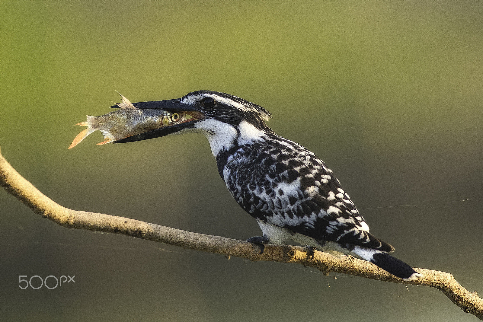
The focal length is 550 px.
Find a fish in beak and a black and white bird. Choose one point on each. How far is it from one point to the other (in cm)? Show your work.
Fish in beak: at (140, 120), depth ≈ 39.0 cm
Black and white bird: at (276, 180), depth ≈ 38.5 cm
Offset across the image ≈ 10.5 cm
Depth offset = 39.0 - 38.5 = 0.5 cm
Straight-line distance = sqrt(offset across the image^2 + depth offset^2) = sqrt(10.5^2 + 0.5^2) = 10.5 cm
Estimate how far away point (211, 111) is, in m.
0.40
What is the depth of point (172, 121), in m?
0.40
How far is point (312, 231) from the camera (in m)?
0.37
